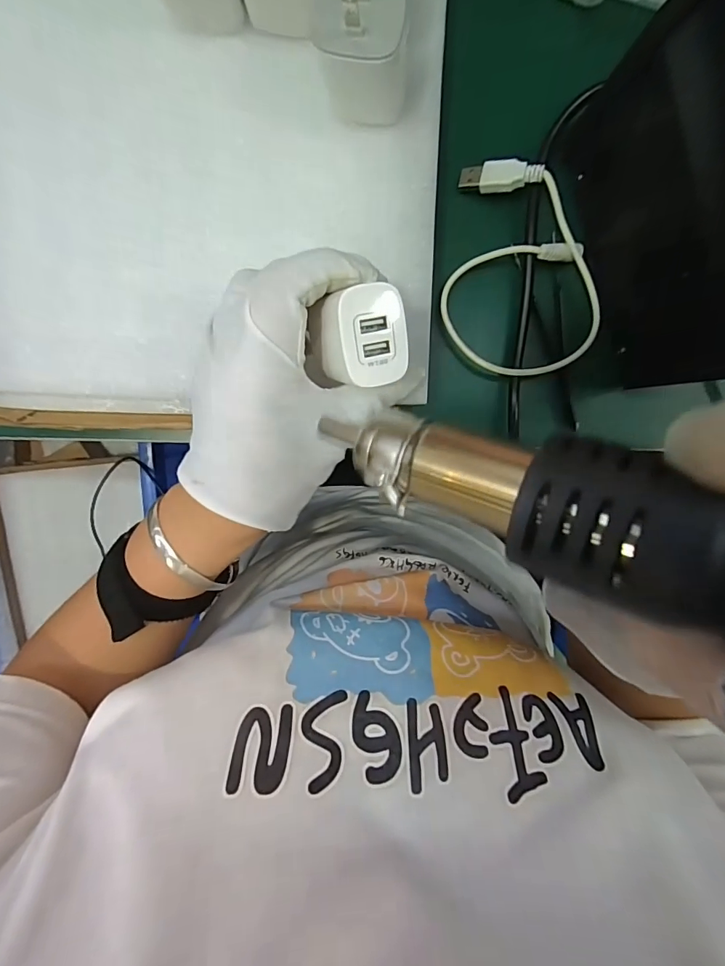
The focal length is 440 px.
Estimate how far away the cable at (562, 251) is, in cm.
25.5
